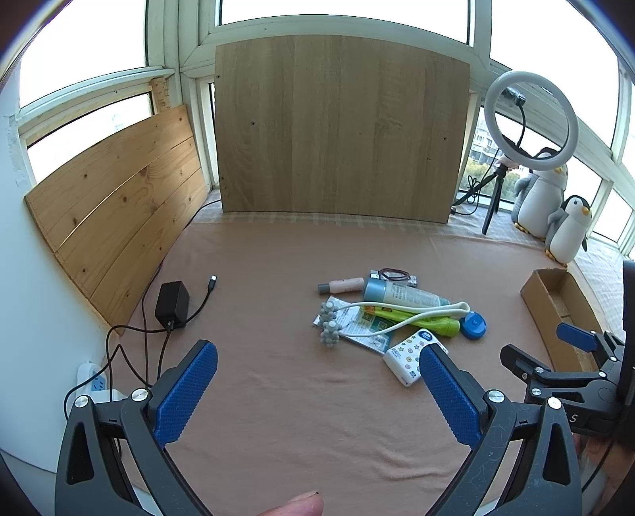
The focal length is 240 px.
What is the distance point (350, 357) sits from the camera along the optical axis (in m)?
0.31

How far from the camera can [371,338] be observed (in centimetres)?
32.5

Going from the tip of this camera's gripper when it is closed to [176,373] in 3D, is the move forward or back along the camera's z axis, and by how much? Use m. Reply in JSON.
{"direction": "back", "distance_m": 0.055}

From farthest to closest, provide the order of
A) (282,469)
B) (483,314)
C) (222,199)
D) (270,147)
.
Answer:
(222,199) > (270,147) > (483,314) > (282,469)

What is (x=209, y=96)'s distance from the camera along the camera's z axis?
0.47 m

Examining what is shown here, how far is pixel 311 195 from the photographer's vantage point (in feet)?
1.73

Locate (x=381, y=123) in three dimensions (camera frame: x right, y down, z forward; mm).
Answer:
(131, -301, 427)

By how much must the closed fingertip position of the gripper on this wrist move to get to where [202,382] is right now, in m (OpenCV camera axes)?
(-0.049, 0.013, -0.043)

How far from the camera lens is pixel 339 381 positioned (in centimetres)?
28.5

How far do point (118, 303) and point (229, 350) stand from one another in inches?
8.41

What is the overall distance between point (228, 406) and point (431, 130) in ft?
2.00

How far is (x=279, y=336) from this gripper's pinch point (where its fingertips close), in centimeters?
21.4

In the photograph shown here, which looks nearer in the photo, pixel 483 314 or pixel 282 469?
pixel 282 469

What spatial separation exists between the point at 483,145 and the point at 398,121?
0.32 metres

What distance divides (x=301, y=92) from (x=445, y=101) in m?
0.31

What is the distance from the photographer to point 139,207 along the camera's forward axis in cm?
34.8

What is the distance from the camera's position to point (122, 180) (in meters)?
0.29

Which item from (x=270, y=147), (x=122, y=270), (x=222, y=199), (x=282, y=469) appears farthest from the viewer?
(x=222, y=199)

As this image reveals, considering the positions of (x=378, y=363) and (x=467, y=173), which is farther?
(x=467, y=173)

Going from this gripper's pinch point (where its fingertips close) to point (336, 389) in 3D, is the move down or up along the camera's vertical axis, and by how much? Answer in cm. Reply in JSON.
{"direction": "down", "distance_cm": 11.4}

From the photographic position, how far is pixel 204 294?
37.7cm

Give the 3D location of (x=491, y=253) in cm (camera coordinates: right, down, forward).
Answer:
(40.4, -3.7, 46.8)

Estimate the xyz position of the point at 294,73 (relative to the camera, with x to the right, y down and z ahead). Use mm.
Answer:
(-48, -394, 374)

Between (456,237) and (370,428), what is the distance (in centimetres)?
45.4

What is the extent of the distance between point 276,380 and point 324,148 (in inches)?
17.23

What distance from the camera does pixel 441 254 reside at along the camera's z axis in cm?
46.1
